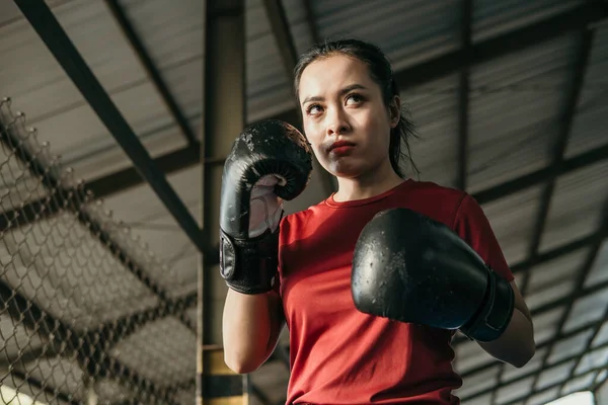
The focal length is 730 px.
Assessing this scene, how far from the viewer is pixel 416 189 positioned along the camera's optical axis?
1.32m

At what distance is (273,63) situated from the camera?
5648mm

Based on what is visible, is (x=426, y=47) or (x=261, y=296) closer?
(x=261, y=296)

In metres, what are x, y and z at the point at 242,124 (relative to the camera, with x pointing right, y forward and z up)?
(-0.31, 3.68, 0.39)

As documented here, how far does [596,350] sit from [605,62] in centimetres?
1153

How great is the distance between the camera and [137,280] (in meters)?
7.31

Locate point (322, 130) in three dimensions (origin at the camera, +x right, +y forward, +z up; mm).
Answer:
(33, 1276, 126)

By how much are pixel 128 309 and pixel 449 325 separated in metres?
6.62

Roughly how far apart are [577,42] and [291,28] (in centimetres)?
280

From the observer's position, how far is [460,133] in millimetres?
7340

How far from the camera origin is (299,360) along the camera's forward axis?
1.24 metres

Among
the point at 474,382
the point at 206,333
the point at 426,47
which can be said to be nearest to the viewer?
the point at 206,333

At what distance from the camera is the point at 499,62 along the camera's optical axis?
21.6ft

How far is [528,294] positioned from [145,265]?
23.6ft

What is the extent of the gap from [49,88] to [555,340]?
1270 cm

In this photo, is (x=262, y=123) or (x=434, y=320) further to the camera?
(x=262, y=123)

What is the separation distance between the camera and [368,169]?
1310 millimetres

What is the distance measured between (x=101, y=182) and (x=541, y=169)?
5159 mm

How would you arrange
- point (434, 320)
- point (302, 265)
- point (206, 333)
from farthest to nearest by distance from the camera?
point (206, 333) > point (302, 265) > point (434, 320)

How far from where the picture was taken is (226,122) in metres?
3.67

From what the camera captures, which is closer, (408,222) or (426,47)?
(408,222)

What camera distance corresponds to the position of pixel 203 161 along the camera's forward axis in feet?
12.0

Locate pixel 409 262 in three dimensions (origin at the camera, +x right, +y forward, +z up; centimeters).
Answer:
(15, 106, -9)
